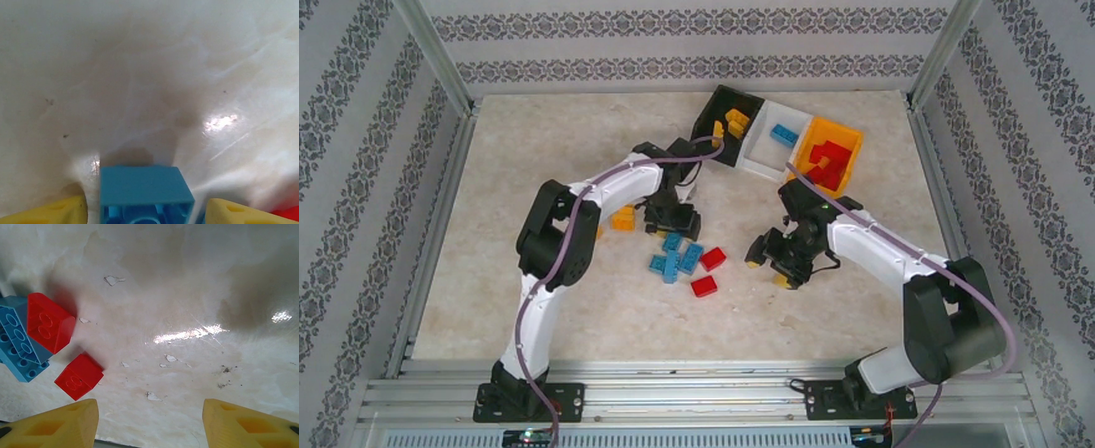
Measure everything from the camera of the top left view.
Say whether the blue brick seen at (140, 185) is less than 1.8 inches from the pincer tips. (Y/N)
Y
